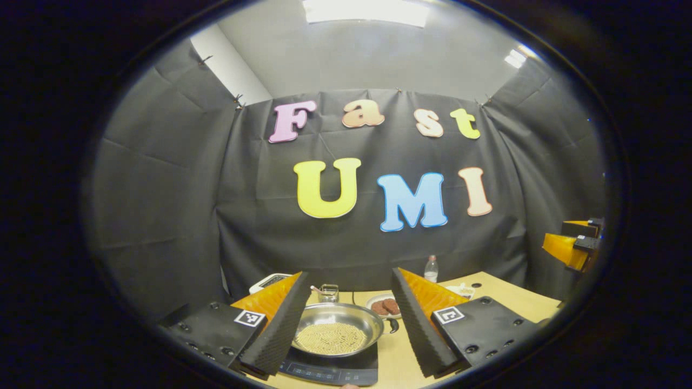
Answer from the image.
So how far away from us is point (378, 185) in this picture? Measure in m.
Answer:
0.864
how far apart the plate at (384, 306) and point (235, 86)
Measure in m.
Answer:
2.666
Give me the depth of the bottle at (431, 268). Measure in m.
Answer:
0.633
